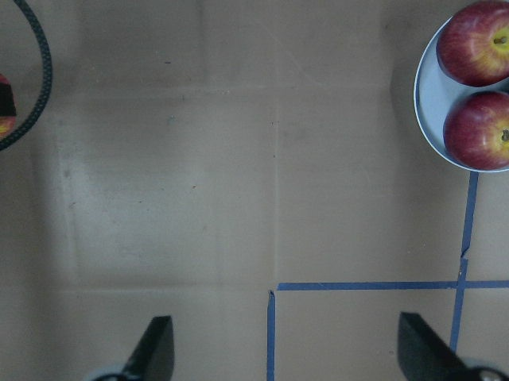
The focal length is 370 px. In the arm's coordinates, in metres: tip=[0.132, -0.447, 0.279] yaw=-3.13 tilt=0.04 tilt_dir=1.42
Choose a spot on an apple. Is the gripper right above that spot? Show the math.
Apple: pixel (475, 126)
Where the gripper would land: (268, 204)
Error right in the image: about 0.201 m
Error up in the image: about 0.086 m
Image right, in the arm's axes = (cos(yaw), sin(yaw)) = (cos(-3.13), sin(-3.13)) = (-1.000, -0.012)
Image up, in the arm's axes = (-sin(yaw), cos(yaw)) = (0.012, -1.000)
Move = error right * image right + error up * image up = 0.201 * (-1.000, -0.012) + 0.086 * (0.012, -1.000) = (-0.200, -0.088) m
Target = tip + move = (0.132, -0.447) + (-0.200, -0.088) = (-0.068, -0.535) m
Length of the move = sqrt((-0.200)^2 + (-0.088)^2) = 0.219 m
Lined up (within 0.02 m)? 0.219 >= 0.02, so no
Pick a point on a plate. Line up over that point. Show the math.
Plate: pixel (437, 91)
Where the gripper would land: (268, 204)
Error right in the image: about 0.187 m
Error up in the image: about 0.125 m
Image right, in the arm's axes = (cos(yaw), sin(yaw)) = (cos(-3.13), sin(-3.13)) = (-1.000, -0.012)
Image up, in the arm's axes = (-sin(yaw), cos(yaw)) = (0.012, -1.000)
Move = error right * image right + error up * image up = 0.187 * (-1.000, -0.012) + 0.125 * (0.012, -1.000) = (-0.185, -0.127) m
Target = tip + move = (0.132, -0.447) + (-0.185, -0.127) = (-0.053, -0.574) m
Length of the move = sqrt((-0.185)^2 + (-0.127)^2) = 0.224 m
Lined up before moving (within 0.02 m)? 0.224 >= 0.02, so no
